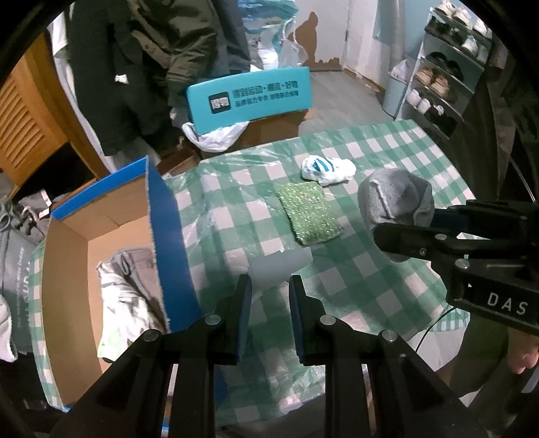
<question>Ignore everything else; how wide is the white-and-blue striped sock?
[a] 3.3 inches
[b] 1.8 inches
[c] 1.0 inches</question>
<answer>b</answer>
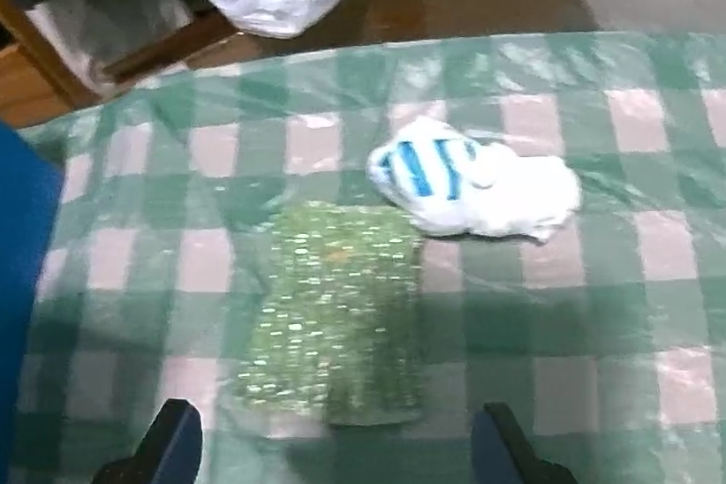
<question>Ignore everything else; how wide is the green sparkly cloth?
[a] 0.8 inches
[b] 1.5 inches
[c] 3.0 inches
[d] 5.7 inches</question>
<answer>c</answer>
